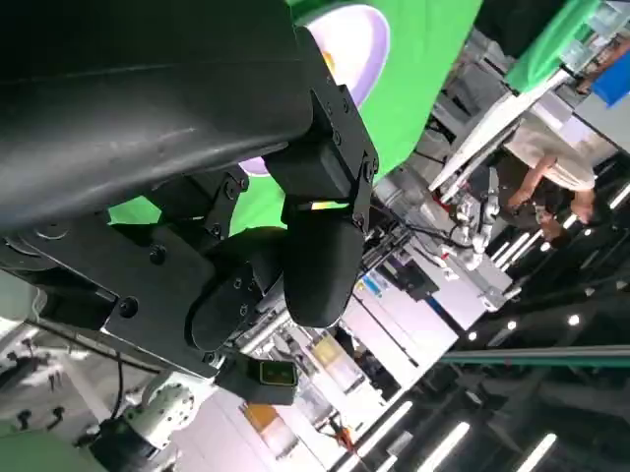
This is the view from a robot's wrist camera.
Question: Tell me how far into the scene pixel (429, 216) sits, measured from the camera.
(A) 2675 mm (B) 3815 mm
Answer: (A) 2675 mm

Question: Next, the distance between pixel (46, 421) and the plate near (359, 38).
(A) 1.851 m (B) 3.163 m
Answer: (B) 3.163 m

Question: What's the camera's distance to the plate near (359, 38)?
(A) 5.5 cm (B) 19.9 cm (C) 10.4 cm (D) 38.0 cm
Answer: (D) 38.0 cm

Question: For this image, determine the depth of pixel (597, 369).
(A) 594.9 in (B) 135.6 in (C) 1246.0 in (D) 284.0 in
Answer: (B) 135.6 in

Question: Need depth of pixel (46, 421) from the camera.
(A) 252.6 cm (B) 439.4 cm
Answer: (A) 252.6 cm

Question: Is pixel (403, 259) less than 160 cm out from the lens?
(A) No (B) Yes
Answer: (A) No

